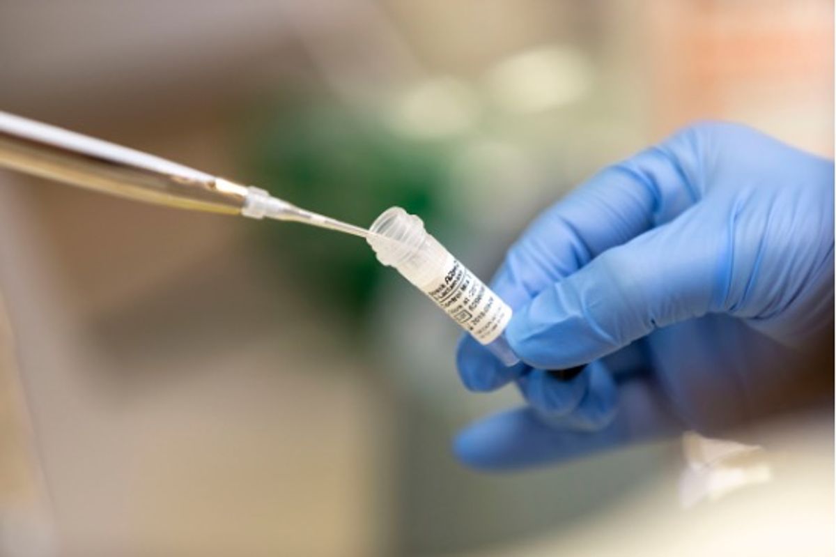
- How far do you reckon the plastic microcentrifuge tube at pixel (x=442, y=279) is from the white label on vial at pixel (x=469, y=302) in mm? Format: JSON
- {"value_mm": 10}
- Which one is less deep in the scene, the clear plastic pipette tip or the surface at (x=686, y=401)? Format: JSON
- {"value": "clear plastic pipette tip"}
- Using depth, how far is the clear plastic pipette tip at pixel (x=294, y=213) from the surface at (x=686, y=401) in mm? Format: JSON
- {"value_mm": 134}
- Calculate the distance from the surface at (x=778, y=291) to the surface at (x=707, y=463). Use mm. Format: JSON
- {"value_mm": 83}
